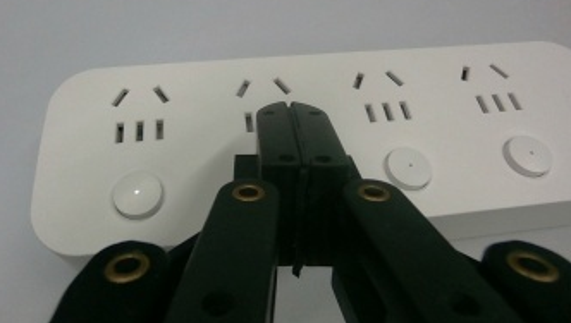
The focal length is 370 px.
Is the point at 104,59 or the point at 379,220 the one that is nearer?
the point at 379,220

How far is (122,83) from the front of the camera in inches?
5.01

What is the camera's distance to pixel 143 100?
125mm

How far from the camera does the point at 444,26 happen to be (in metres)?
0.201

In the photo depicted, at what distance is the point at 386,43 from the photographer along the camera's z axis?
0.191m

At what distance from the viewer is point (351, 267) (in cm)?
7.6

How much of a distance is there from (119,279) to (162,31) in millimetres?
153

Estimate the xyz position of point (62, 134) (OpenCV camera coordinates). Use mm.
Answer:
(-72, -9, 116)

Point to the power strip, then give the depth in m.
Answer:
[429, 57], 0.147 m

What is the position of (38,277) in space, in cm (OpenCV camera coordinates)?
(-8.4, 4.0, 12.2)

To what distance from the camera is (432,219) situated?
0.119m

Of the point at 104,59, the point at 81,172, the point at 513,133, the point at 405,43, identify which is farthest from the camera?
the point at 405,43

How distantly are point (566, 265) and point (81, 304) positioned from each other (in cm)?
7.6

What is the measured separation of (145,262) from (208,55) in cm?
13.4

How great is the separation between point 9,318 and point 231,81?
0.352ft

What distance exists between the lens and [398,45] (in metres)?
0.191

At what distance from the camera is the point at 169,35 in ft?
0.593

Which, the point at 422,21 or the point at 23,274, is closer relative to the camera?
the point at 23,274
